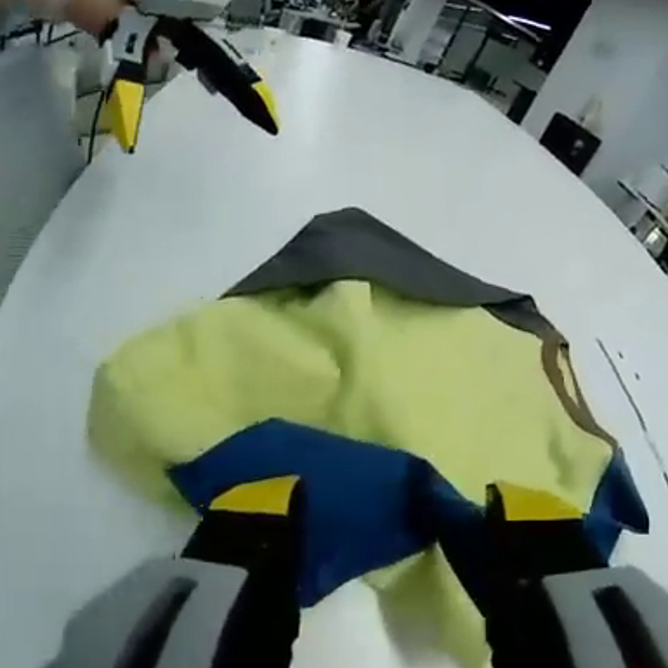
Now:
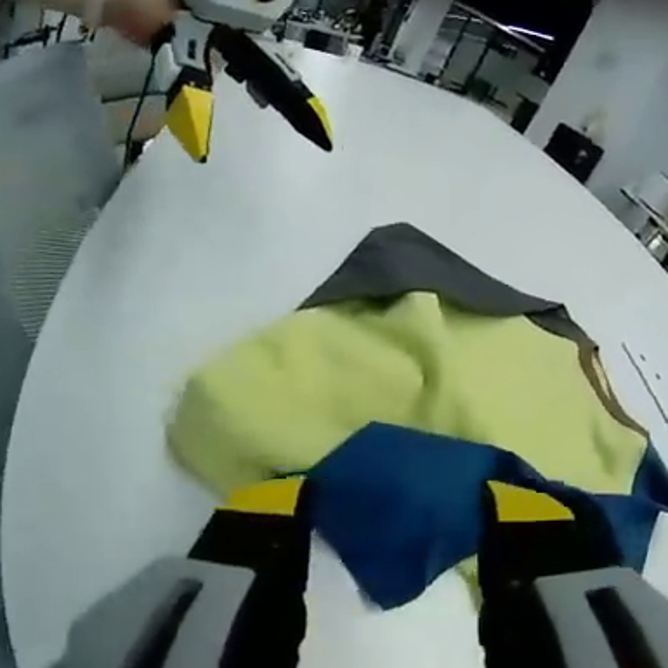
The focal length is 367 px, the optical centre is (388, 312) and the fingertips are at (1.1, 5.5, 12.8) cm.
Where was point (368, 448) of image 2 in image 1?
[261, 446]
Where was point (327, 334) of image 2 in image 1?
[244, 324]
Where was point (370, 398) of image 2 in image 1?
[278, 393]
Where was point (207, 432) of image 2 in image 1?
[111, 422]
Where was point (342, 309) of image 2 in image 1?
[268, 299]
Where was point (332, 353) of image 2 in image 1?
[246, 345]
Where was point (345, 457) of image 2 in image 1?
[236, 454]
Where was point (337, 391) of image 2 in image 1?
[243, 385]
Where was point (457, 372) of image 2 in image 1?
[379, 367]
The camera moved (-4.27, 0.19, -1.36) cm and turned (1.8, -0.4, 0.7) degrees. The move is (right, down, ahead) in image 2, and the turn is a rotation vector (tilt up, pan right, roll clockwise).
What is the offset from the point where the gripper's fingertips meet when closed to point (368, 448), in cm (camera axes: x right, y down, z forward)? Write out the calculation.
In image 1: (261, 446)
Lens distortion: too large to triangulate
Depth ~ 15.1 cm
Right of the camera ~ -0.9 cm
Down from the camera ~ 5.9 cm
From the fingertips = (right, down, depth) - fingertips = (-0.9, 5.9, 15.1) - (1.1, 5.5, 12.8) = (-2.0, 0.4, 2.3) cm
Between the fingers? no
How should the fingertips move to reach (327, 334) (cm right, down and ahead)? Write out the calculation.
In image 1: (244, 324)
Lens distortion: too large to triangulate
Depth ~ 19.8 cm
Right of the camera = (x - centre x) * depth / focal length = (327 - 388) * 19.8 / 367 = -3.3 cm
Down from the camera = (y - centre y) * depth / focal length = (334 - 312) * 19.8 / 367 = 1.2 cm
From the fingertips = (right, down, depth) - fingertips = (-3.3, 1.2, 19.8) - (1.1, 5.5, 12.8) = (-4.4, -4.3, 7.0) cm
Between the fingers? no
